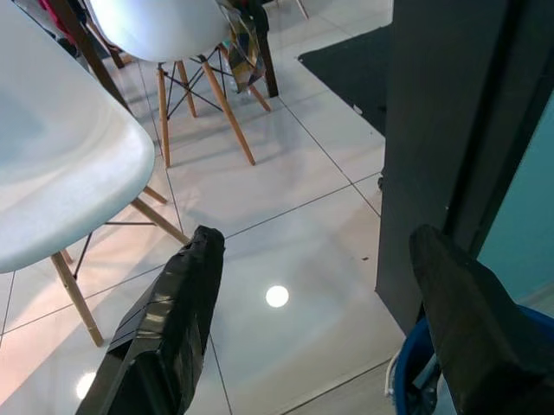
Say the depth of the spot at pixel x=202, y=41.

40.4 in

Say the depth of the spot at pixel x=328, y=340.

33.4 in

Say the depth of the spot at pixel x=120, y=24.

38.4 in

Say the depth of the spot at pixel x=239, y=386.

32.0 in

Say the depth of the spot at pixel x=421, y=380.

21.2 in

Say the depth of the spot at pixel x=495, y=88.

12.8 in

